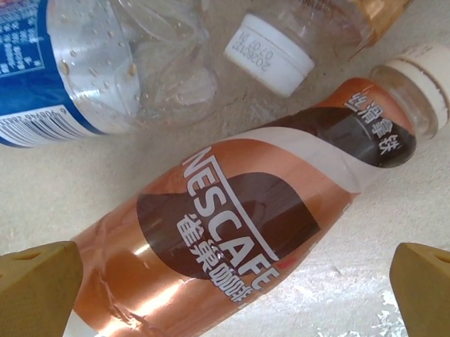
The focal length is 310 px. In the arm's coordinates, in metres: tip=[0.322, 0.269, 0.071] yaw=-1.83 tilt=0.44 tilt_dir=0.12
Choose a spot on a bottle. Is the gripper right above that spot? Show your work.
Bottle: pixel (209, 237)
Going straight down, the gripper lands at: (236, 257)
Offset right in the image ≈ -0.008 m
Offset up in the image ≈ 0.006 m
Image right, in the arm's axes = (cos(yaw), sin(yaw)) = (cos(-1.83), sin(-1.83)) = (-0.256, -0.967)
Image up, in the arm's axes = (-sin(yaw), cos(yaw)) = (0.967, -0.256)
Move = offset right · image right + offset up · image up = -0.008 · (-0.256, -0.967) + 0.006 · (0.967, -0.256) = (0.008, 0.006) m
New position = tip + move = (0.322, 0.269) + (0.008, 0.006) = (0.330, 0.275) m
Length of the move = √(0.008² + 0.006²) = 0.010 m
Lined up (within 0.02 m)? 0.010 < 0.02, so yes
